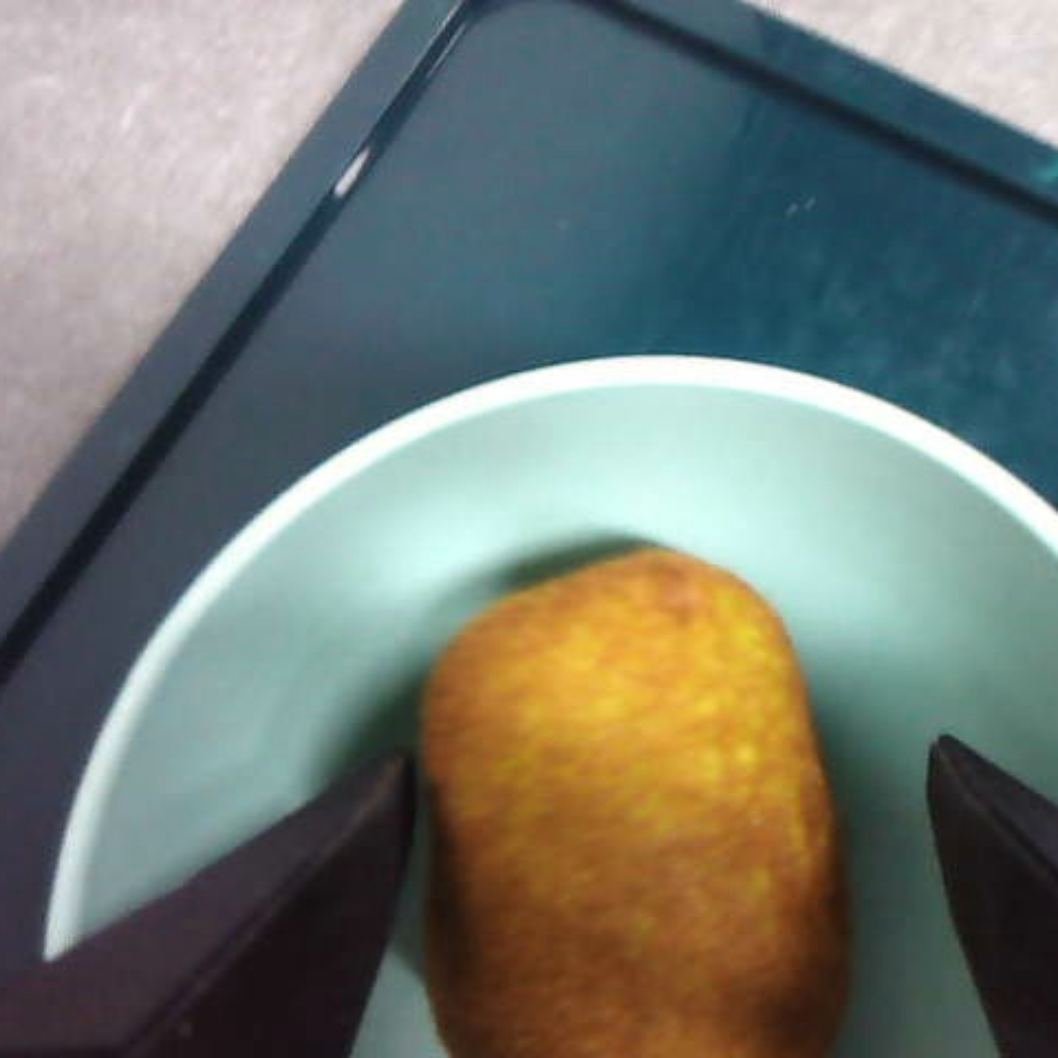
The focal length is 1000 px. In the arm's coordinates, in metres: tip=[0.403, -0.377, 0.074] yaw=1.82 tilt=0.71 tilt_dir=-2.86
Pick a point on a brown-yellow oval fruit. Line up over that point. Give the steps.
Brown-yellow oval fruit: pixel (640, 818)
Going straight down, the gripper lands at: (683, 770)
Gap right in the image ≈ -0.005 m
Gap up in the image ≈ -0.006 m
Image right, in the arm's axes = (cos(yaw), sin(yaw)) = (cos(1.82), sin(1.82)) = (-0.247, 0.969)
Image up, in the arm's axes = (-sin(yaw), cos(yaw)) = (-0.969, -0.247)
Move = gap right × image right + gap up × image up = -0.005 × (-0.247, 0.969) + (-0.006) × (-0.969, -0.247) = (0.007, -0.003) m
New position = tip + move = (0.403, -0.377) + (0.007, -0.003) = (0.410, -0.380) m
Distance to move = √(0.007² + (-0.003)²) = 0.008 m
Lined up already (within 0.02 m)? 0.008 < 0.02, so yes
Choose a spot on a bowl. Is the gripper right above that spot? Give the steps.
Bowl: pixel (836, 441)
Going straight down, the gripper lands at: (683, 770)
Gap right in the image ≈ 0.020 m
Gap up in the image ≈ 0.038 m
Image right, in the arm's axes = (cos(yaw), sin(yaw)) = (cos(1.82), sin(1.82)) = (-0.247, 0.969)
Image up, in the arm's axes = (-sin(yaw), cos(yaw)) = (-0.969, -0.247)
Move = gap right × image right + gap up × image up = 0.020 × (-0.247, 0.969) + 0.038 × (-0.969, -0.247) = (-0.042, 0.010) m
New position = tip + move = (0.403, -0.377) + (-0.042, 0.010) = (0.361, -0.367) m
Distance to move = √((-0.042)² + 0.010²) = 0.043 m
Lined up (within 0.02 m)? 0.043 ≥ 0.02, so no
